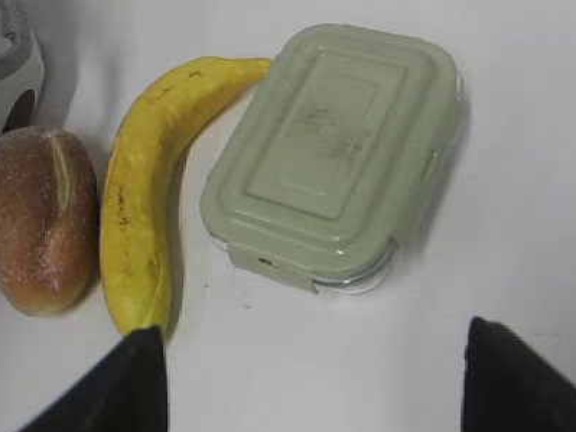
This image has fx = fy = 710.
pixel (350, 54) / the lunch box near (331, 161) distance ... 6.6 centimeters.
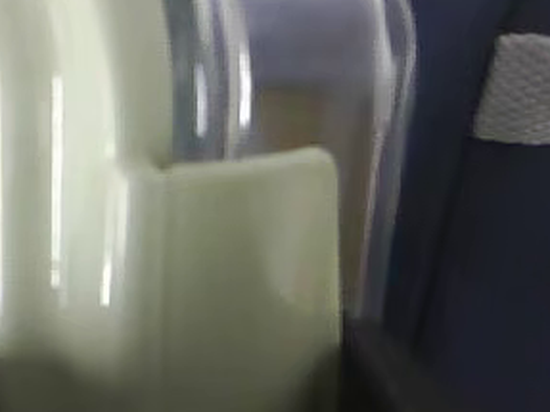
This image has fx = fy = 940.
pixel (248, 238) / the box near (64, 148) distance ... 2.1 centimeters.
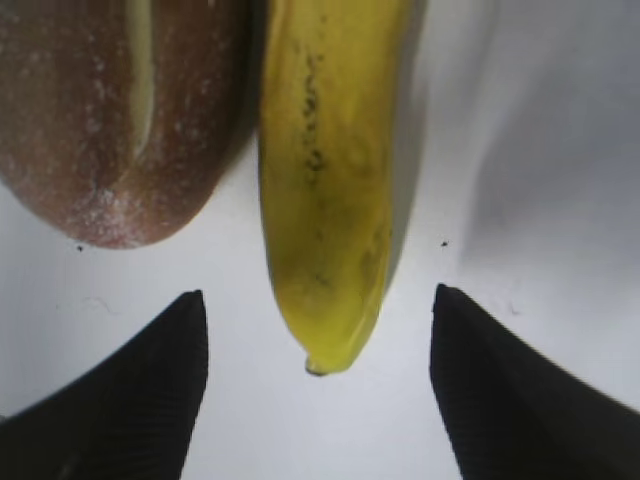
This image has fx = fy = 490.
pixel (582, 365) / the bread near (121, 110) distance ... 15.0 centimeters.
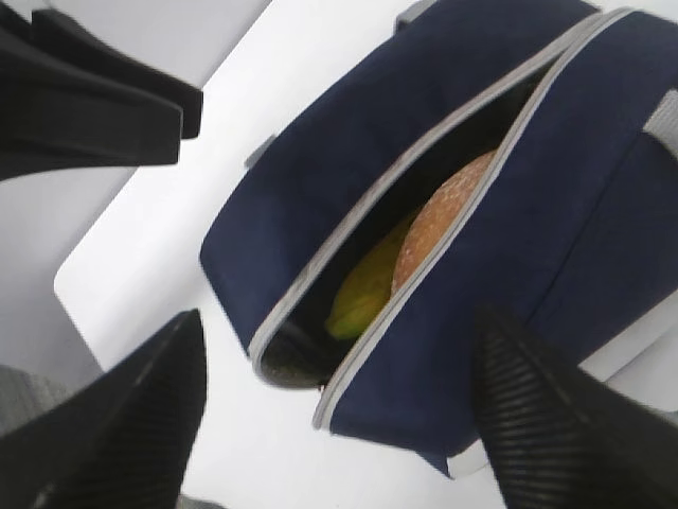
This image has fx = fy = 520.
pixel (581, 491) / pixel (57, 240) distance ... 78.7 centimeters.
